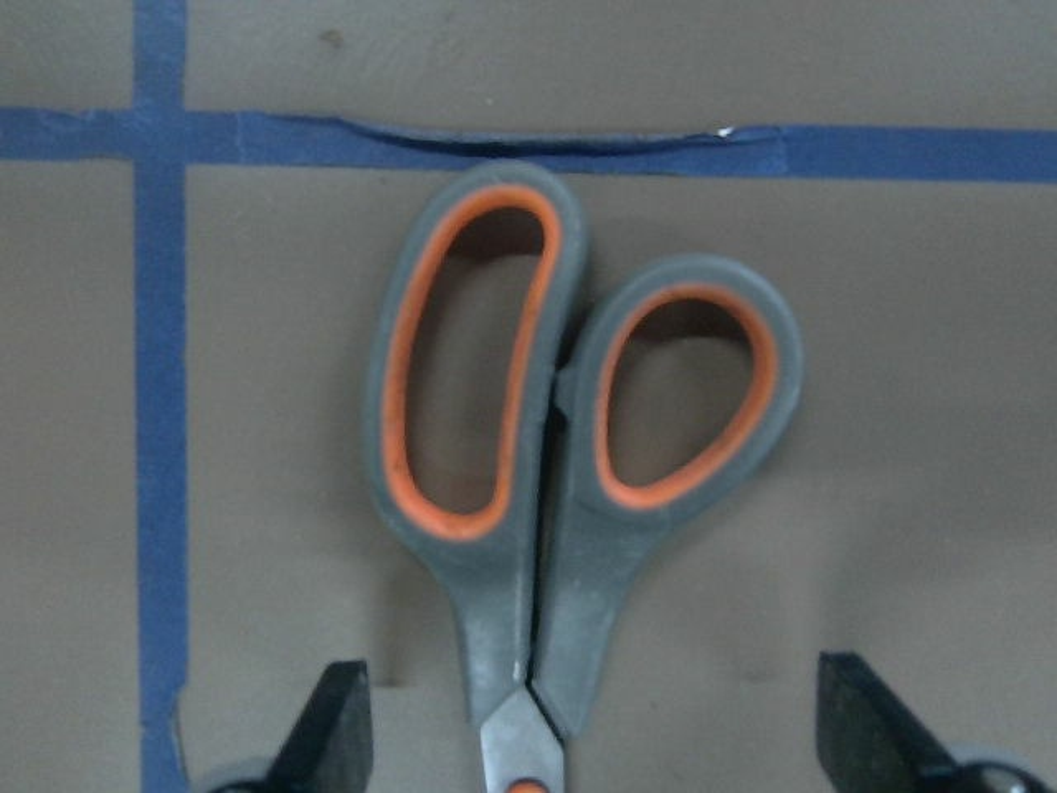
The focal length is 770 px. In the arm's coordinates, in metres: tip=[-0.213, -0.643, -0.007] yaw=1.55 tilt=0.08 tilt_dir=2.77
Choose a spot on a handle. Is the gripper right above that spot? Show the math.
Handle: at (479, 552)
Going straight down, the gripper lands at: (589, 675)
Gap right in the image ≈ -0.021 m
Gap up in the image ≈ 0.031 m
Image right, in the arm's axes = (cos(yaw), sin(yaw)) = (cos(1.55), sin(1.55)) = (0.021, 1.000)
Image up, in the arm's axes = (-sin(yaw), cos(yaw)) = (-1.000, 0.021)
Move = gap right · image right + gap up · image up = -0.021 · (0.021, 1.000) + 0.031 · (-1.000, 0.021) = (-0.031, -0.020) m
Target = tip + move = (-0.213, -0.643) + (-0.031, -0.020) = (-0.244, -0.663) m
Length of the move = √((-0.031)² + (-0.020)²) = 0.037 m
Lined up (within 0.02 m)? 0.037 ≥ 0.02, so no
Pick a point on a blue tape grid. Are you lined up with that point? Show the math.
Blue tape grid: at (156, 132)
Going straight down, the gripper lands at: (589, 675)
Gap right in the image ≈ -0.080 m
Gap up in the image ≈ 0.111 m
Image right, in the arm's axes = (cos(yaw), sin(yaw)) = (cos(1.55), sin(1.55)) = (0.021, 1.000)
Image up, in the arm's axes = (-sin(yaw), cos(yaw)) = (-1.000, 0.021)
Move = gap right · image right + gap up · image up = -0.080 · (0.021, 1.000) + 0.111 · (-1.000, 0.021) = (-0.113, -0.078) m
Target = tip + move = (-0.213, -0.643) + (-0.113, -0.078) = (-0.326, -0.721) m
Length of the move = √((-0.113)² + (-0.078)²) = 0.137 m
Lined up (within 0.02 m)? 0.137 ≥ 0.02, so no
